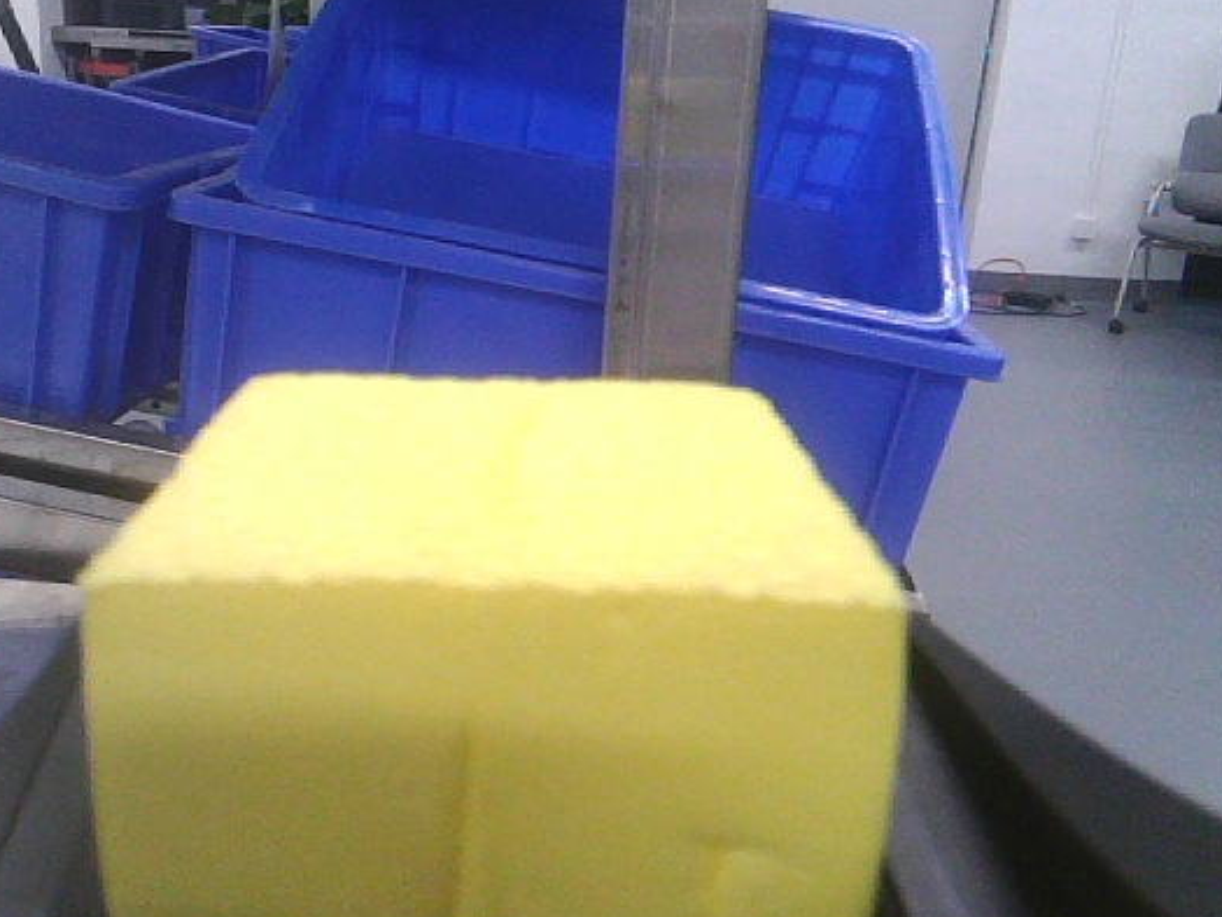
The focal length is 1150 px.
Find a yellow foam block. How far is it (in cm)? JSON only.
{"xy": [490, 663], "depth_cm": 7.1}
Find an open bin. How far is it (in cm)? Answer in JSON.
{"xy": [563, 169], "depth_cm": 94.8}
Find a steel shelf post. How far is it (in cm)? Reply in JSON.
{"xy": [686, 103], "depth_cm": 45.2}
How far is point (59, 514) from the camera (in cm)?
64.2
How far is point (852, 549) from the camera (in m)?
0.078
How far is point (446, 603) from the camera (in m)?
0.070
